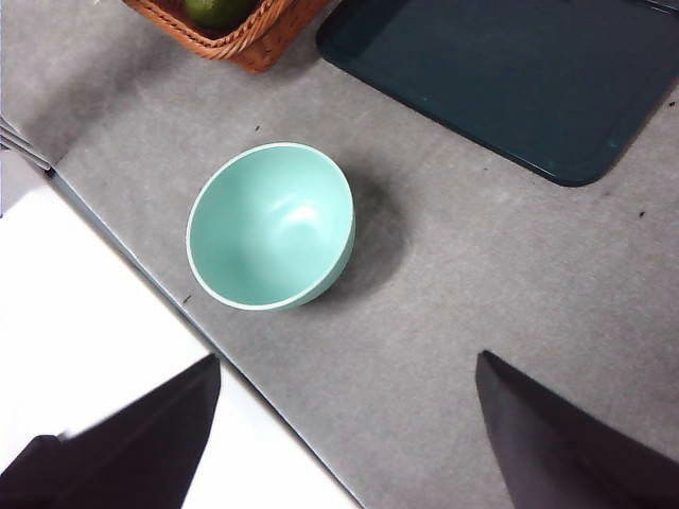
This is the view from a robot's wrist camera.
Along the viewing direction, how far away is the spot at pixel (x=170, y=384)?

From the lens, the spot at pixel (x=170, y=384) is about 4.1 in away.

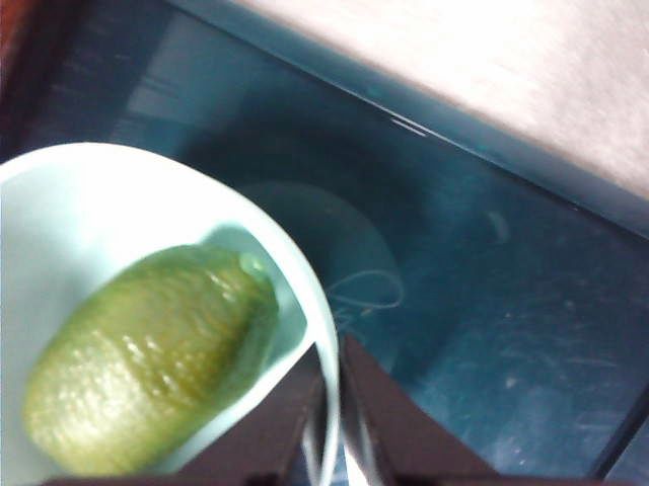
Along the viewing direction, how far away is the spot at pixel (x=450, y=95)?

From the lens, the spot at pixel (x=450, y=95) is about 5.8 in away.

